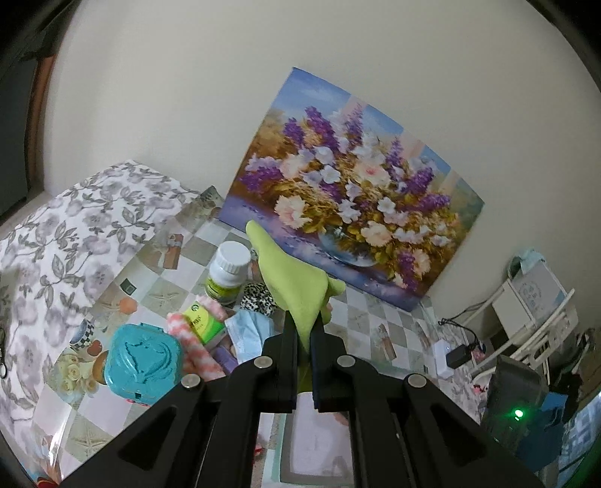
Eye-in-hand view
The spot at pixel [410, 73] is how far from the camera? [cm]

Maybe 36.1 cm.

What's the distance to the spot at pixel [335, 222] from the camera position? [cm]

It's about 51.9 cm away.

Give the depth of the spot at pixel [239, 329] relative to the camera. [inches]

About 11.7 in.

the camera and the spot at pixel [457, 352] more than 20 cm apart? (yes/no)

Yes.

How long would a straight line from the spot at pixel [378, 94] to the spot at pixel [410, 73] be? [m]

~0.107 m

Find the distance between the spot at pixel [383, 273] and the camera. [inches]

Looks like 22.5 in.

